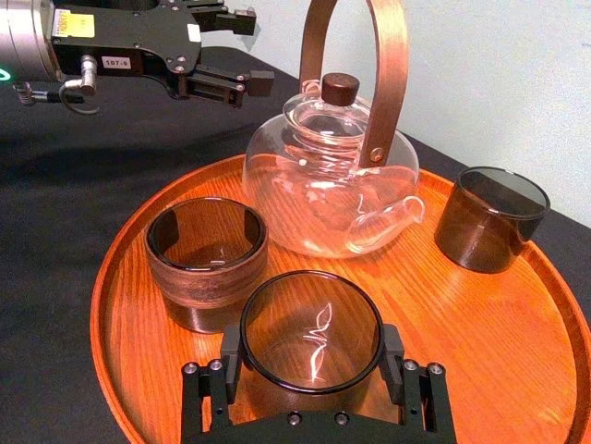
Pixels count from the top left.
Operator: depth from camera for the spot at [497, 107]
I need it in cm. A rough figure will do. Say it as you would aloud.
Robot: thirty-nine centimetres
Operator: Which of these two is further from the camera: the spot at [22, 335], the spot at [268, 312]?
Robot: the spot at [22, 335]
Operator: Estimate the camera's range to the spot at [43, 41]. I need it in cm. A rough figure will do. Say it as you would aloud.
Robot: twenty-four centimetres
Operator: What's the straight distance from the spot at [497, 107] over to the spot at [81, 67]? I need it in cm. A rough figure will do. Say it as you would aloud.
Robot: thirty-nine centimetres
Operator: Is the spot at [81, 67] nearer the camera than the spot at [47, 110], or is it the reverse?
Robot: the spot at [81, 67]
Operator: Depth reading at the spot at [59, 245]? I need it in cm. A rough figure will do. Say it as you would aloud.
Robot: twenty-eight centimetres
